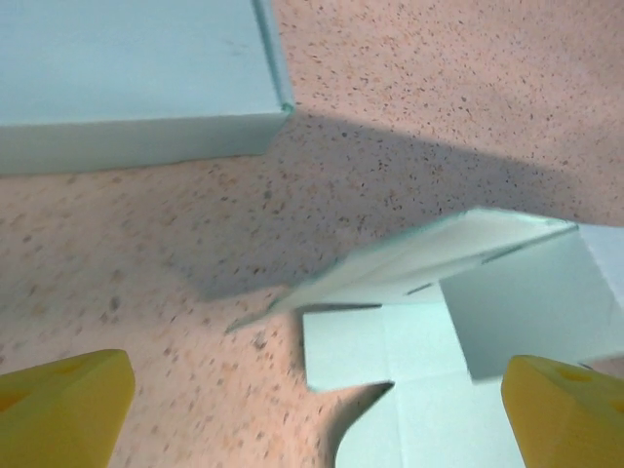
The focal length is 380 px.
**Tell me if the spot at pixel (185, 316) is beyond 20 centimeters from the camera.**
no

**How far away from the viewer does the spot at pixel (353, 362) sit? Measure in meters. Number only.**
0.187

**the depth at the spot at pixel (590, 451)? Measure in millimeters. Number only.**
65

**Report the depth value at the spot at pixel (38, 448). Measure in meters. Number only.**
0.065

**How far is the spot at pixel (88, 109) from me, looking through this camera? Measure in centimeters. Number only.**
12.9

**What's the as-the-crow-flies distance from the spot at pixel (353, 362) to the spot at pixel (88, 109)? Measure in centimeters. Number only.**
15.5

